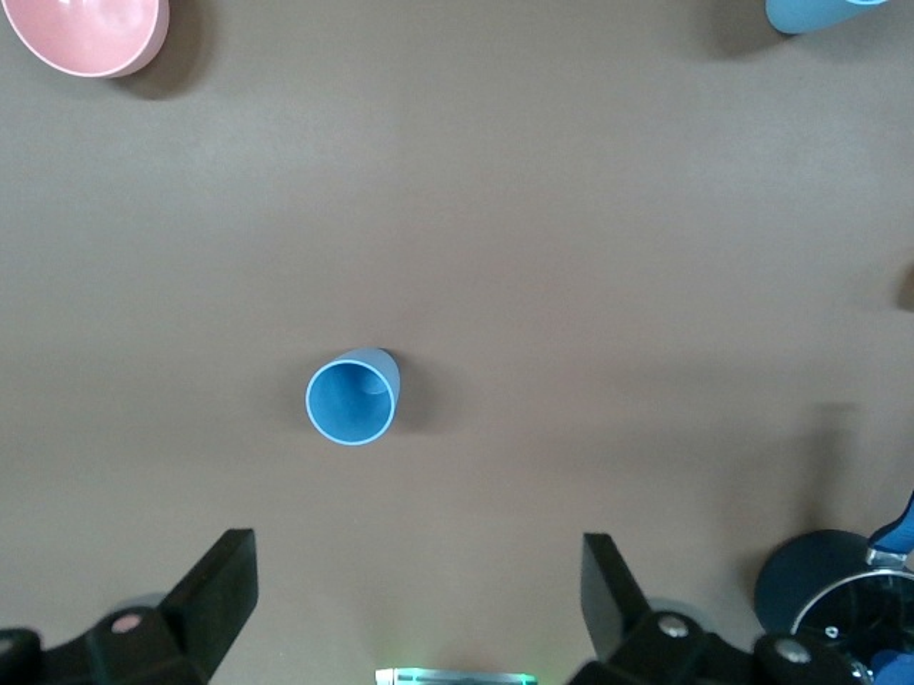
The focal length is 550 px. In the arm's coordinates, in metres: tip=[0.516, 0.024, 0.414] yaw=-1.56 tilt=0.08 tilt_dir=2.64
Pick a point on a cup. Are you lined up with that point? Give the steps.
Cup: at (353, 393)
Spot straight below the gripper: (462, 327)
Gap right in the image ≈ -0.113 m
Gap up in the image ≈ -0.065 m
Image right, in the arm's axes = (cos(yaw), sin(yaw)) = (cos(-1.56), sin(-1.56)) = (0.011, -1.000)
Image up, in the arm's axes = (-sin(yaw), cos(yaw)) = (1.000, 0.011)
Move = gap right × image right + gap up × image up = -0.113 × (0.011, -1.000) + (-0.065) × (1.000, 0.011) = (-0.066, 0.112) m
New position = tip + move = (0.516, 0.024) + (-0.066, 0.112) = (0.450, 0.136) m
Distance to move = √((-0.066)² + 0.112²) = 0.130 m
Lined up (within 0.02 m)? 0.130 ≥ 0.02, so no
